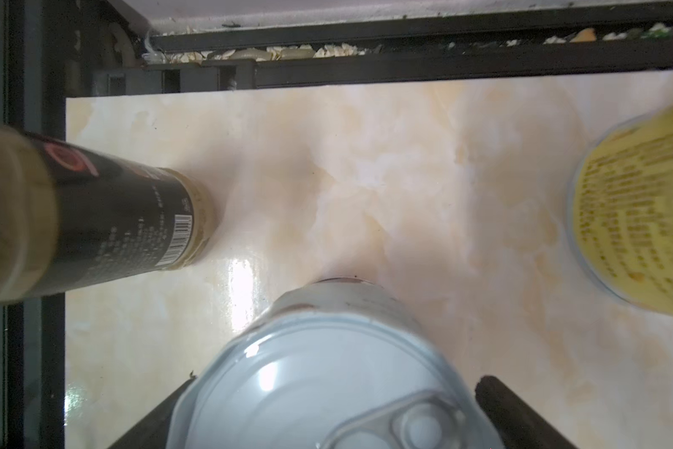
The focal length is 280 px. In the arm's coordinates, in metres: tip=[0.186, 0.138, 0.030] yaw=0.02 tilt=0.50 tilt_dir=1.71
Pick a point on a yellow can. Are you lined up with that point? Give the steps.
Yellow can: pixel (652, 212)
Where the gripper would land: (336, 397)
Offset right in the picture: about 0.092 m
Offset up in the picture: about 0.056 m
Picture right, in the arm's axes = (cos(yaw), sin(yaw)) = (cos(0.02), sin(0.02)) = (1.000, 0.020)
Picture up, in the arm's axes = (-sin(yaw), cos(yaw)) = (-0.020, 1.000)
Move = offset right * picture right + offset up * picture up = 0.092 * (1.000, 0.020) + 0.056 * (-0.020, 1.000) = (0.091, 0.058) m
New position = tip + move = (0.186, 0.138) + (0.091, 0.058) = (0.277, 0.196) m
Length of the move = sqrt(0.091^2 + 0.058^2) = 0.108 m
Lined up (within 0.02 m)? 0.108 >= 0.02, so no
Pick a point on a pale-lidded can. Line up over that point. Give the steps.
Pale-lidded can: pixel (301, 410)
Where the gripper would land: (336, 397)
Offset right in the picture: about -0.006 m
Offset up in the picture: about 0.014 m, after correcting for the viewing angle (in raw pixels, the point is below the landing spot)
Picture right, in the arm's axes = (cos(yaw), sin(yaw)) = (cos(0.02), sin(0.02)) = (1.000, 0.020)
Picture up, in the arm's axes = (-sin(yaw), cos(yaw)) = (-0.020, 1.000)
Move = offset right * picture right + offset up * picture up = -0.006 * (1.000, 0.020) + 0.014 * (-0.020, 1.000) = (-0.006, 0.014) m
New position = tip + move = (0.186, 0.138) + (-0.006, 0.014) = (0.180, 0.152) m
Length of the move = sqrt((-0.006)^2 + 0.014^2) = 0.015 m
Lined up already (within 0.02 m)? 0.015 < 0.02, so yes
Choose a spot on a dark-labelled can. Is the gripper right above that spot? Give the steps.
Dark-labelled can: pixel (125, 220)
Where the gripper would land: (336, 397)
Offset right in the picture: about -0.057 m
Offset up in the picture: about 0.054 m
Picture right, in the arm's axes = (cos(yaw), sin(yaw)) = (cos(0.02), sin(0.02)) = (1.000, 0.020)
Picture up, in the arm's axes = (-sin(yaw), cos(yaw)) = (-0.020, 1.000)
Move = offset right * picture right + offset up * picture up = -0.057 * (1.000, 0.020) + 0.054 * (-0.020, 1.000) = (-0.058, 0.053) m
New position = tip + move = (0.186, 0.138) + (-0.058, 0.053) = (0.128, 0.191) m
Length of the move = sqrt((-0.058)^2 + 0.053^2) = 0.079 m
Lined up (within 0.02 m)? 0.079 >= 0.02, so no
